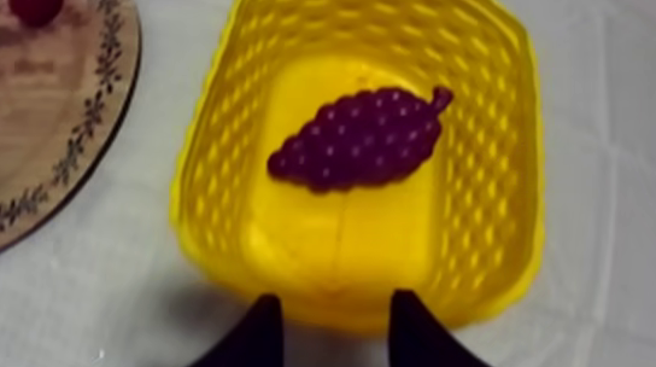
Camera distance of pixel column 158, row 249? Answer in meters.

Looks like 0.290 m.

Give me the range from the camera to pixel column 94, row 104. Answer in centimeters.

30.7 cm.

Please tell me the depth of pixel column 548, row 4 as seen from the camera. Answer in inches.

Somewhere near 16.5 in.

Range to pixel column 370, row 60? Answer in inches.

Approximately 13.7 in.

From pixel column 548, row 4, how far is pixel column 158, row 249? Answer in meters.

~0.424 m

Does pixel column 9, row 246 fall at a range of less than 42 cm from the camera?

Yep.

